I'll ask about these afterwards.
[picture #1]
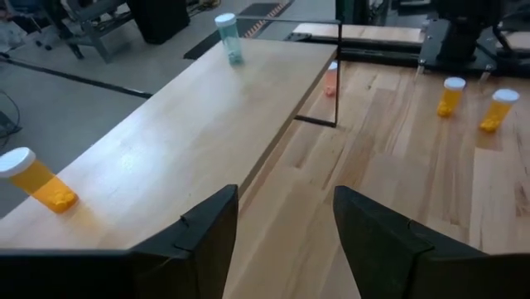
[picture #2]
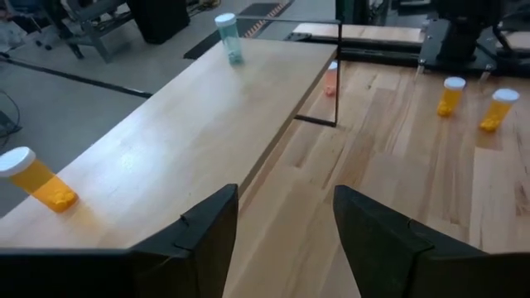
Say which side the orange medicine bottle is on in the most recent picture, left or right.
left

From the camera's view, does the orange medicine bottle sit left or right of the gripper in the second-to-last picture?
left

